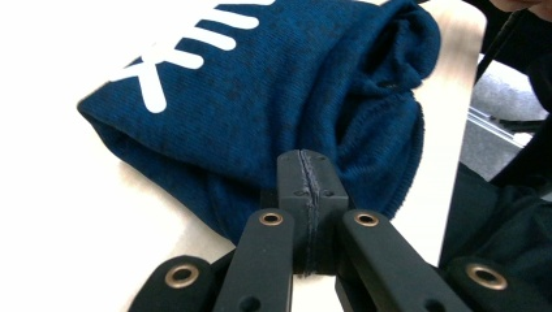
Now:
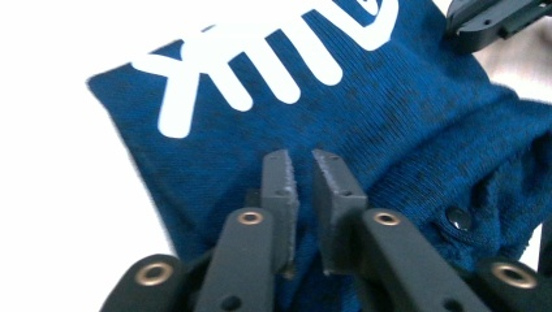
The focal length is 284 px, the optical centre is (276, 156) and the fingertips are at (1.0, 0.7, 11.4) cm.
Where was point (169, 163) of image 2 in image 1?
[167, 130]
